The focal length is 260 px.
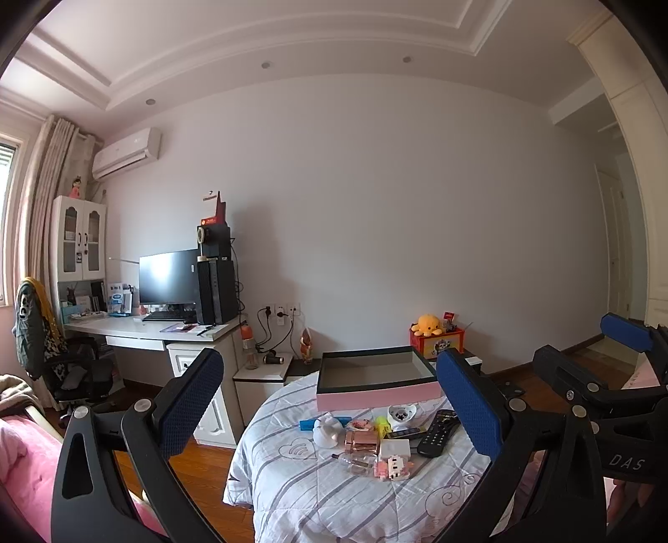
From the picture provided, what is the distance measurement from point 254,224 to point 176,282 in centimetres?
67.0

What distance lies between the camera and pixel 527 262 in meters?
1.65

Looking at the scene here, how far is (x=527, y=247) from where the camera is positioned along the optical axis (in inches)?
64.85

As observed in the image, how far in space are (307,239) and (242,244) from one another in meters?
0.45

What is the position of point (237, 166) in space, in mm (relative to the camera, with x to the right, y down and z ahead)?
(-656, -792, 1679)

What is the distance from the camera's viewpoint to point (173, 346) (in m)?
1.14

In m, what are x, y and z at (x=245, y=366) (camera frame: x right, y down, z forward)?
(-0.494, 0.552, 1.427)

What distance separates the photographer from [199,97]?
1656mm

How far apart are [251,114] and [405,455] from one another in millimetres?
2170

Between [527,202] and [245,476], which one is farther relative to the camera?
[527,202]

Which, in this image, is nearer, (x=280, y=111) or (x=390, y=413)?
(x=390, y=413)

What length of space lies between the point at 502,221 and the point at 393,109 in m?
1.22

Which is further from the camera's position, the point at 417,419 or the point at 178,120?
the point at 178,120

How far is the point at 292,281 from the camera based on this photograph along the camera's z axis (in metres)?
1.67

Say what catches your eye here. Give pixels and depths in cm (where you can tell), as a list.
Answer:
- pink block toy (392, 466): 28.8 cm
- striped white cloth (301, 493): 26.9 cm
- chair (62, 368)
- white desk (167, 338): 114.0 cm
- rose-gold cylinder (361, 442): 34.5 cm
- black remote (438, 434): 35.7 cm

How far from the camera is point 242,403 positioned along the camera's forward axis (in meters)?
1.32

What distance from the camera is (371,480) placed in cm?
28.3

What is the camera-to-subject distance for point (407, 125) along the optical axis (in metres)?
1.66
